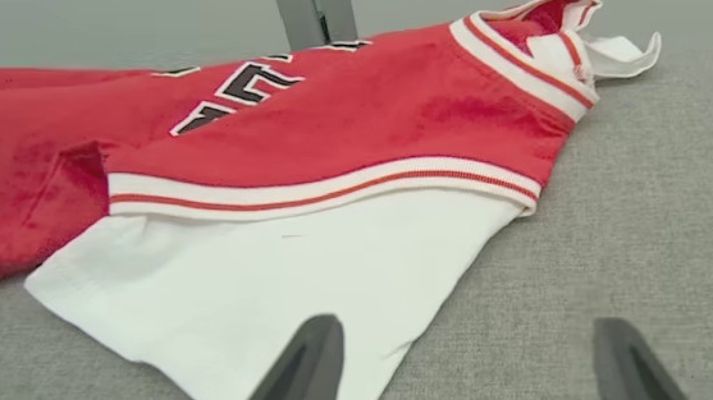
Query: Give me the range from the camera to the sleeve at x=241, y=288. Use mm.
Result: Somewhere near 226 mm.
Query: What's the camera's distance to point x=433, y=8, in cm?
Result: Point x=433, y=8 sits about 68.3 cm away.
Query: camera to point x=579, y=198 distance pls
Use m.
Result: It's about 0.237 m away.
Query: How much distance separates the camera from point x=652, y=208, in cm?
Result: Somewhere near 22.5 cm.
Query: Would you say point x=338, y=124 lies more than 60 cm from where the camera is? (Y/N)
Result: N.
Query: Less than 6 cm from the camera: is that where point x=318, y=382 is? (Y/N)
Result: N.
